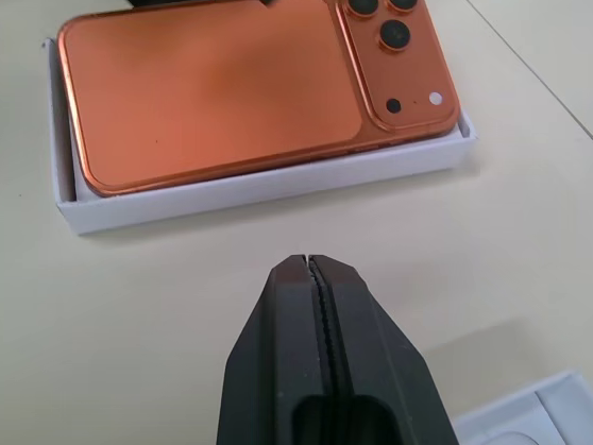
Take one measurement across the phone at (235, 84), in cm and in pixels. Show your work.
Physical span ≈ 15.9 cm
Opposite edges: (70, 110), (441, 52)
Span in the image = sqrt((441 - 70)^2 + (110 - 52)^2) = 376 px
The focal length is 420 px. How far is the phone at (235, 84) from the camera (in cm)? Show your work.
Distance = focal length * physical span / span in the image = 420 * 15.9 / 376 = 17.8 cm
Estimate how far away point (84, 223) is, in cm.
16.5
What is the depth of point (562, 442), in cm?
14.8
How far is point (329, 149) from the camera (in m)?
0.170
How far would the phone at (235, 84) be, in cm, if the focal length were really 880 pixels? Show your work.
Distance = focal length * physical span / span in the image = 880 * 15.9 / 376 = 37.2 cm
